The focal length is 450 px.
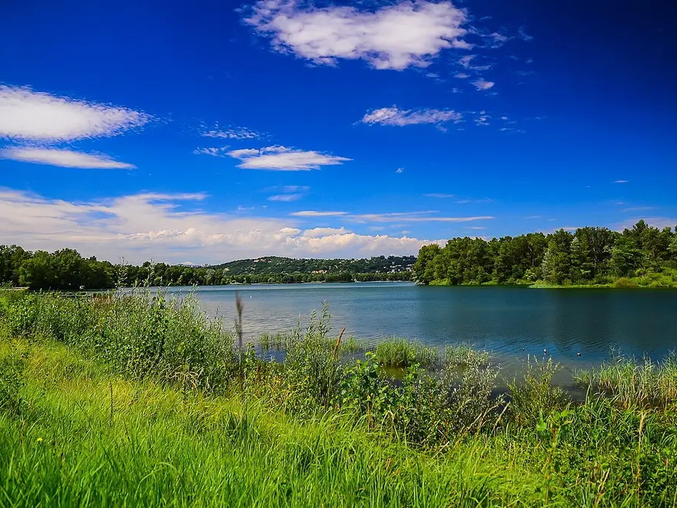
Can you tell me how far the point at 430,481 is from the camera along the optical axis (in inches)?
131

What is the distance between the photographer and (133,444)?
10.9 ft

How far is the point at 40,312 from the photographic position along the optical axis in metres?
14.2

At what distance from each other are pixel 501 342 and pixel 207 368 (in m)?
18.6

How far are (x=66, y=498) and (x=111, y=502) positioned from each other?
232mm

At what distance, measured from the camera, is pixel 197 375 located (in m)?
7.41

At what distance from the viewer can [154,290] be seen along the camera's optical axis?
11616 mm

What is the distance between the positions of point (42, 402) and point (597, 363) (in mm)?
18906

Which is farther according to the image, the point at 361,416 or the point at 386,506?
the point at 361,416

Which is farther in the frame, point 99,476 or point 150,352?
point 150,352

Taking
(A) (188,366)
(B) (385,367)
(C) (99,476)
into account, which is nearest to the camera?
(C) (99,476)

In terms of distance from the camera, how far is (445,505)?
9.45 ft

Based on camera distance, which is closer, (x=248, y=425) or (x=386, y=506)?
(x=386, y=506)

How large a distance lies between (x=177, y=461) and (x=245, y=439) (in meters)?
1.10

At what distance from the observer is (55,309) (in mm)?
14380

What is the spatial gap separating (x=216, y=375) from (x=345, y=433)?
510cm

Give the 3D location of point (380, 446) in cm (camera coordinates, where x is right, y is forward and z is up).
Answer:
(44, 470, -200)

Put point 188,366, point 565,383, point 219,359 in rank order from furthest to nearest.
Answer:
point 565,383 → point 219,359 → point 188,366

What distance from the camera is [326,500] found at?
2.81m

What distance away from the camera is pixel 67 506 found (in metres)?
2.30

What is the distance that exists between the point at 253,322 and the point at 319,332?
24.9 meters

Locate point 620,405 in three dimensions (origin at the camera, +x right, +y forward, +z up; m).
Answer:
(6.62, 10.64, -3.57)

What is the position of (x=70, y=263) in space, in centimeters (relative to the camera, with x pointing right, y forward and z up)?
(-4697, 7970, -168)
